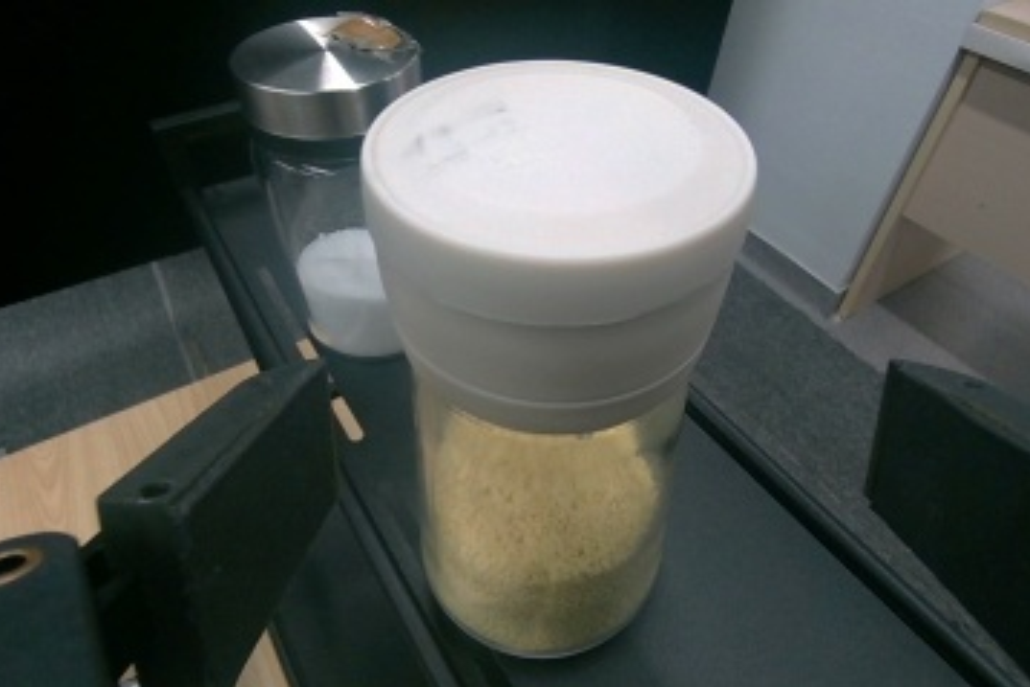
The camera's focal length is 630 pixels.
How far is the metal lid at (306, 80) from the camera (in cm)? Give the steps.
Actual size ≈ 5.3 cm
Endpoints: (241, 92), (419, 62)
Size in the image = √((419 − 241)² + (92 − 62)²) = 181 px
Distance from the camera = focal length × actual size ÷ size in the image = 630 × 5.3 ÷ 181 = 18.4 cm
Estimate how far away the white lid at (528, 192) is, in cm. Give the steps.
Actual size ≈ 5.2 cm
Endpoints: (366, 192), (749, 192)
Size in the image = 749 − 366 = 383 px
Distance from the camera = focal length × actual size ÷ size in the image = 630 × 5.2 ÷ 383 = 8.6 cm
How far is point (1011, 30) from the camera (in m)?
1.153
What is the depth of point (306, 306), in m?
0.249
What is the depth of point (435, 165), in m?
0.088
